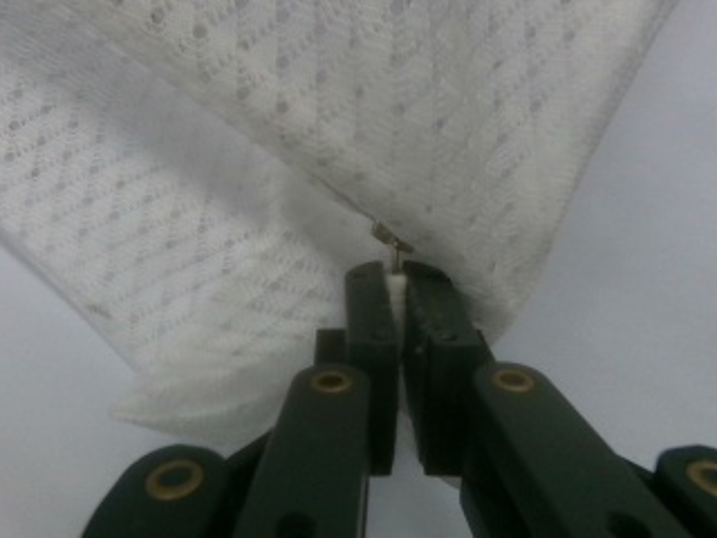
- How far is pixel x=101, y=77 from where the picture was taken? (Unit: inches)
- Its depth is about 5.4 in.
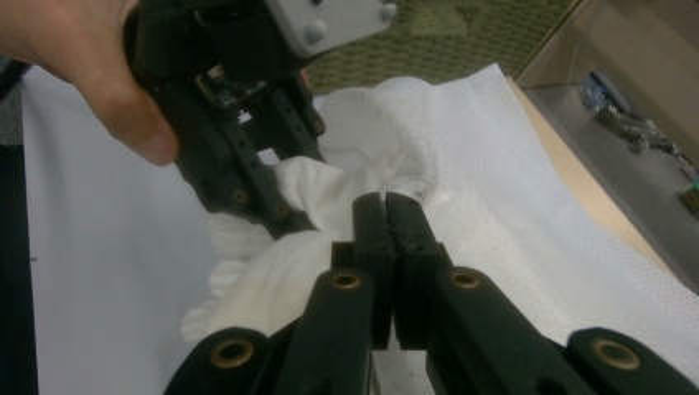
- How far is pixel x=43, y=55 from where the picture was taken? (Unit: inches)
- Its depth is about 4.9 in.
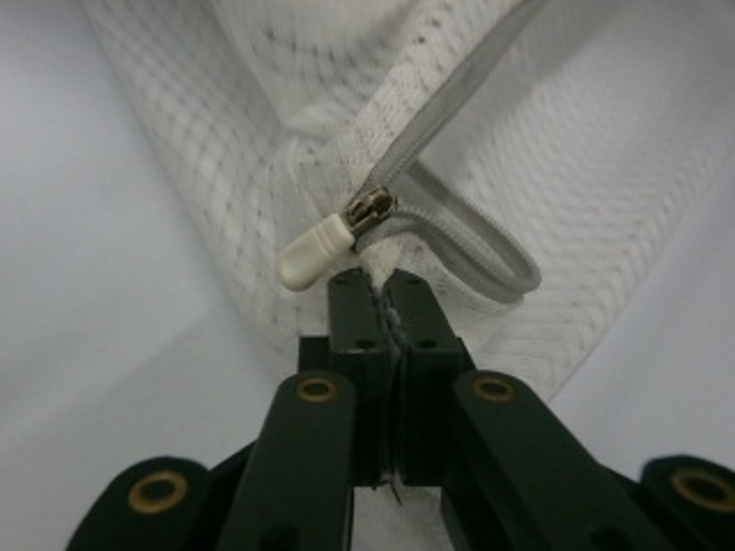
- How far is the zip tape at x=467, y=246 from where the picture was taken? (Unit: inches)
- Its depth is about 5.4 in.
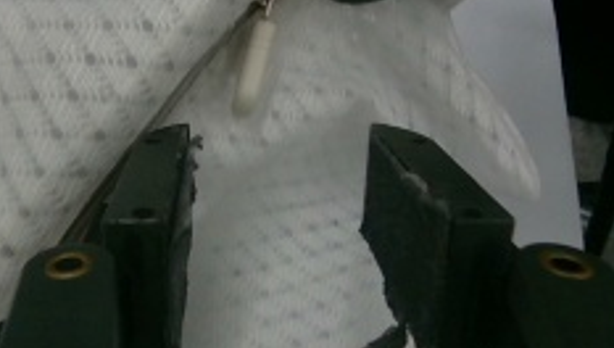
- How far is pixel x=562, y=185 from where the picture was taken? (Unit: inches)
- Its depth is about 8.1 in.
